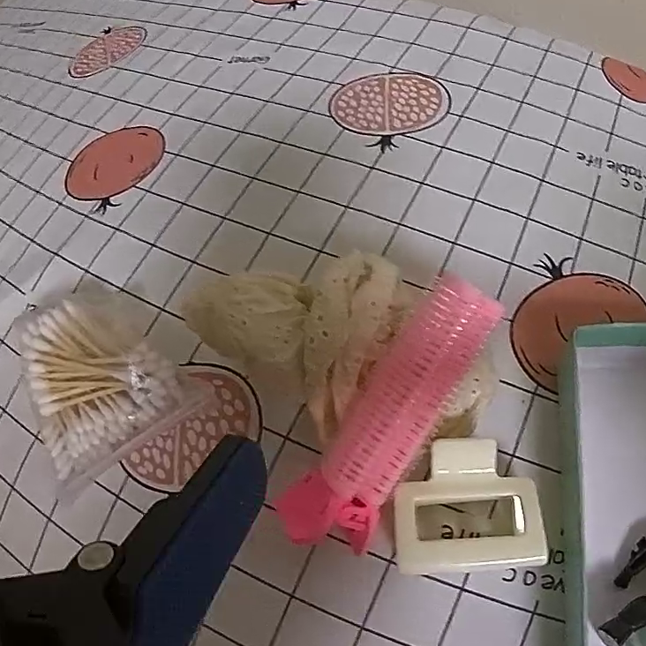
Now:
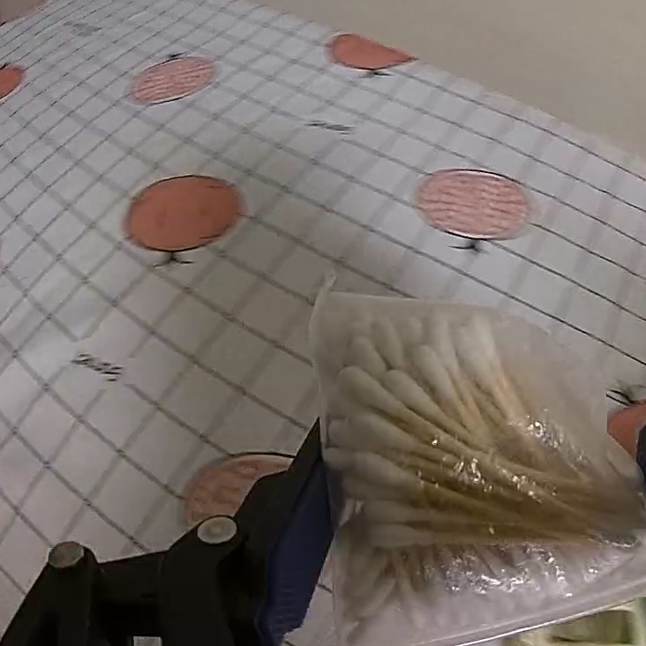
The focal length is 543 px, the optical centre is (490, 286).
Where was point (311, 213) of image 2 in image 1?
[230, 139]
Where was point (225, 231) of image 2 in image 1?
[151, 170]
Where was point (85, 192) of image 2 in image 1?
[31, 166]
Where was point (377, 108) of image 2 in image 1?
[296, 36]
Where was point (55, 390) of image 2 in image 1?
[8, 342]
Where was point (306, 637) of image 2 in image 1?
hidden
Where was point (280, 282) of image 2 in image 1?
[199, 206]
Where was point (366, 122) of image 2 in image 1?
[285, 49]
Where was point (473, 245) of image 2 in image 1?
[386, 141]
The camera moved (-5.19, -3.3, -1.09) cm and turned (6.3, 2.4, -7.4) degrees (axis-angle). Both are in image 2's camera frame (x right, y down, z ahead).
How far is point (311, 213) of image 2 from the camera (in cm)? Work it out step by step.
In image 1: (230, 139)
Lens distortion: too large to triangulate
Depth ≈ 29.6 cm
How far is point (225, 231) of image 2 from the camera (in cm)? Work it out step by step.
In image 1: (151, 170)
Lens distortion: too large to triangulate
Depth ≈ 27.4 cm
